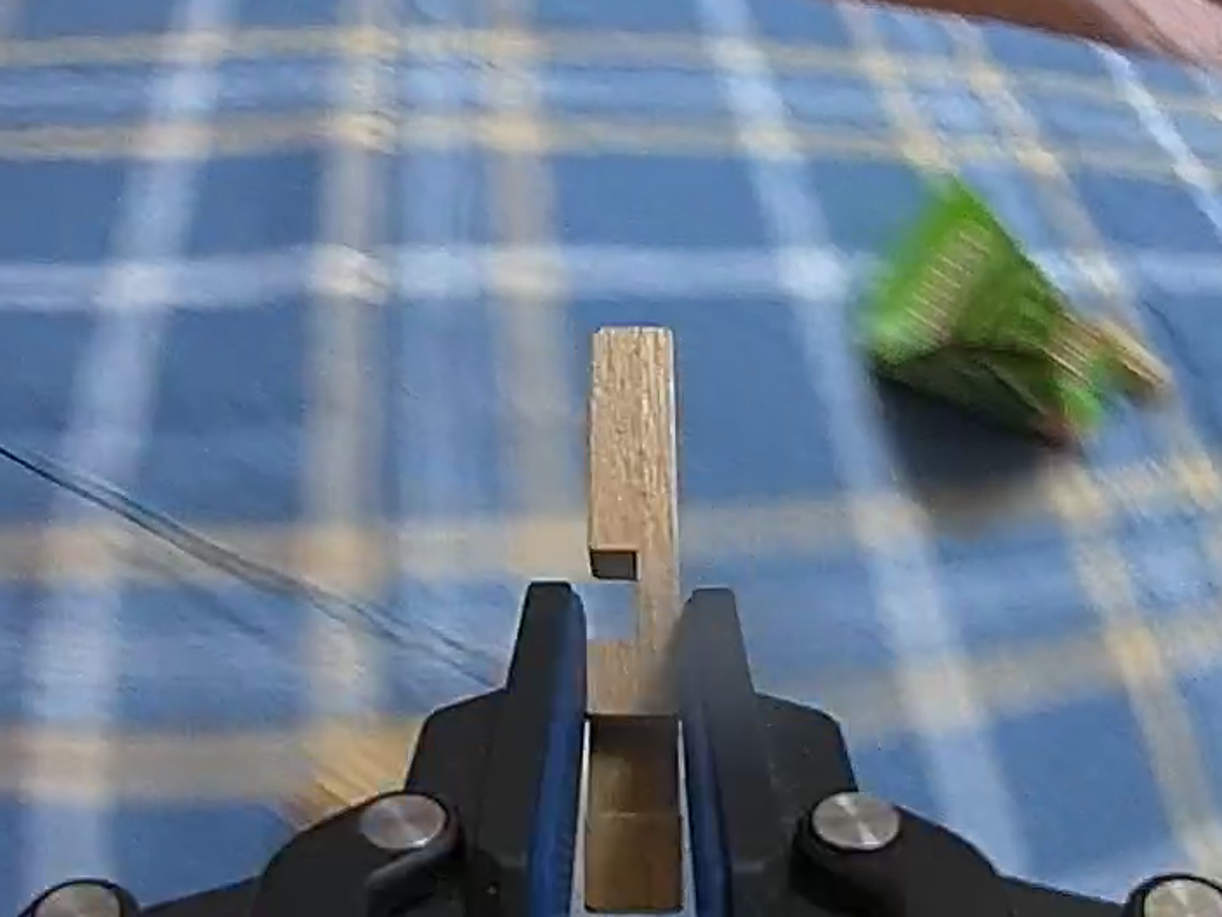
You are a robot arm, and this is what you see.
Trimming the image from the bottom edge upward, which of the crumpled green wrapper at 979,316 or the notched wooden stick at 632,464 stays visible longer? The crumpled green wrapper
If you rotated the image a half turn, which side of the crumpled green wrapper at 979,316 would the notched wooden stick at 632,464 be on, right or left? Right
Working rightmost-first in the camera view, which should be grasped before the other, the crumpled green wrapper at 979,316 or the notched wooden stick at 632,464? The crumpled green wrapper
